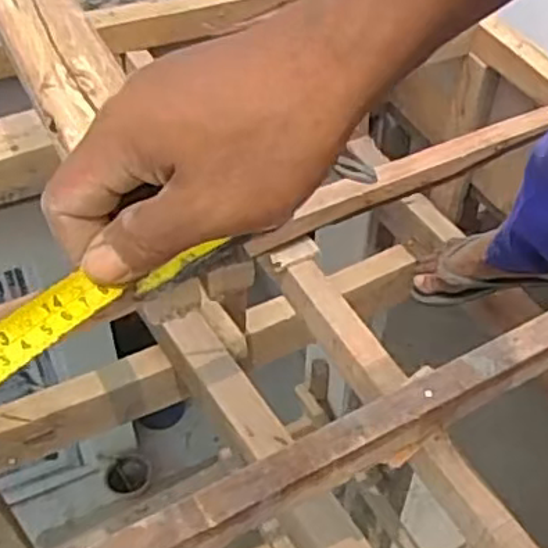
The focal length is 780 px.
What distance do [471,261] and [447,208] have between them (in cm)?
28.5

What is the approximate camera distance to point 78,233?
307 millimetres

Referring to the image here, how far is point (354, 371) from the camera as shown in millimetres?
824

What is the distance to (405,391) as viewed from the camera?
0.708 metres

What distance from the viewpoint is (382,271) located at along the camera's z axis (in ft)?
4.614

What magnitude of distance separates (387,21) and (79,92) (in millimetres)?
237

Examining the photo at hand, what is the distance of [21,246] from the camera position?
1492 mm

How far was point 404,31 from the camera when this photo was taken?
0.263m

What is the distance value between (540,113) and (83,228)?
0.810 meters

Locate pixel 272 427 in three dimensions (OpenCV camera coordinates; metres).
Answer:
(-0.001, 0.204, 1.042)

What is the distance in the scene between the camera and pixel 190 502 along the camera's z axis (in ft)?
2.100

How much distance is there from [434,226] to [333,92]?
1124 mm

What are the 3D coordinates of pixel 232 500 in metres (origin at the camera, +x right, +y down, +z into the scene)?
(-0.033, 0.183, 0.643)

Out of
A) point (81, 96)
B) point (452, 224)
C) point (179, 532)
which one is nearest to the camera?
point (81, 96)

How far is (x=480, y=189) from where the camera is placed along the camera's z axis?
4.286 ft

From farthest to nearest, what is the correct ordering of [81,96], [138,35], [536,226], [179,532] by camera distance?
[138,35] > [536,226] > [179,532] > [81,96]

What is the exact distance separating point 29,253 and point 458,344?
1.091 m

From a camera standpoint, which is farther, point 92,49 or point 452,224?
point 452,224

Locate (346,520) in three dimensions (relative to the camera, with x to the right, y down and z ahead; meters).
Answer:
(0.091, 0.308, 0.973)

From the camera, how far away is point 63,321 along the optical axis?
296 mm

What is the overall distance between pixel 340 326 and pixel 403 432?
0.159 m

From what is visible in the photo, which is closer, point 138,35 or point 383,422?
point 383,422

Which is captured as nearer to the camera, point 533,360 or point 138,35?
point 533,360
